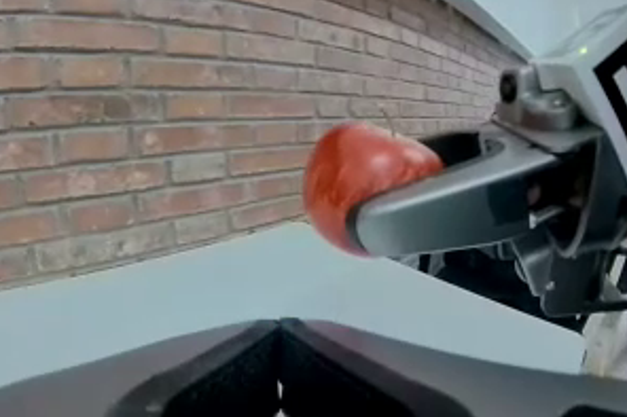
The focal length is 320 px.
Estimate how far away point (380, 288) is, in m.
0.48
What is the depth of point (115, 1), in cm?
45.4
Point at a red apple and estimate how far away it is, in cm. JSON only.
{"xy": [350, 185], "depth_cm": 15.0}
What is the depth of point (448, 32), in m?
1.14
